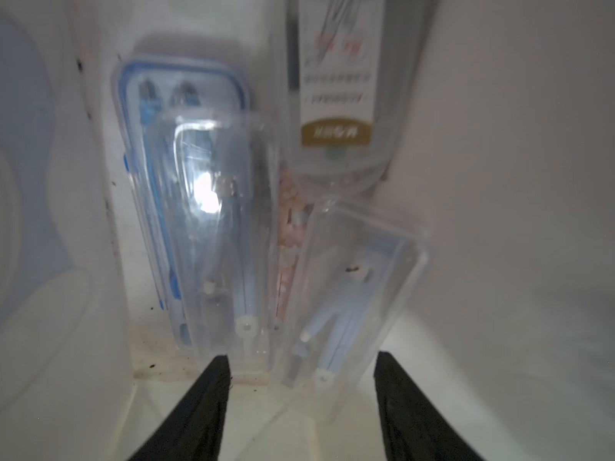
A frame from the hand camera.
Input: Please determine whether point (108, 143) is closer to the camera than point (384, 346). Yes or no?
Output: yes
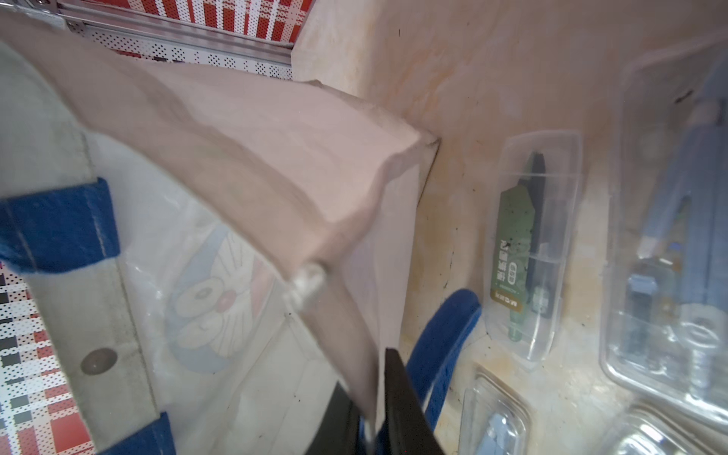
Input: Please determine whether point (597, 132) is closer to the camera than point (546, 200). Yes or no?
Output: yes
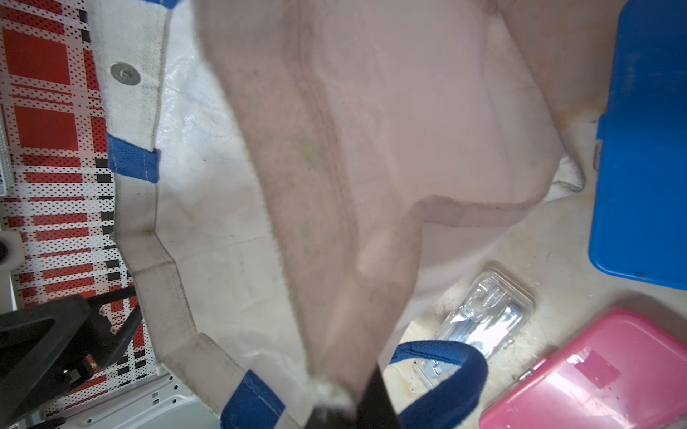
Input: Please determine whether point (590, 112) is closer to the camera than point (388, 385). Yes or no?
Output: yes
